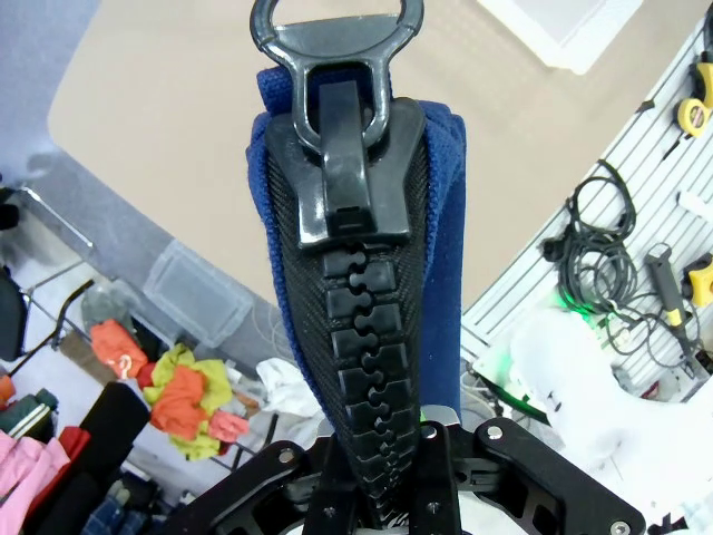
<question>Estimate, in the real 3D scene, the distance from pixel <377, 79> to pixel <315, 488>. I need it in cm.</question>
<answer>9.1 centimeters</answer>
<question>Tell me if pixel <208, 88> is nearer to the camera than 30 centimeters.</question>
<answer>nope</answer>
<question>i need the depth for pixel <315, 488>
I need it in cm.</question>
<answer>8.4 centimeters</answer>
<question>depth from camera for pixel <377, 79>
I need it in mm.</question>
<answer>77 millimeters</answer>
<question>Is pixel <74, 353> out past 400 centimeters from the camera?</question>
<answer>nope</answer>
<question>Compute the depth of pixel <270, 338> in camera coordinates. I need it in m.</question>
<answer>1.574 meters</answer>
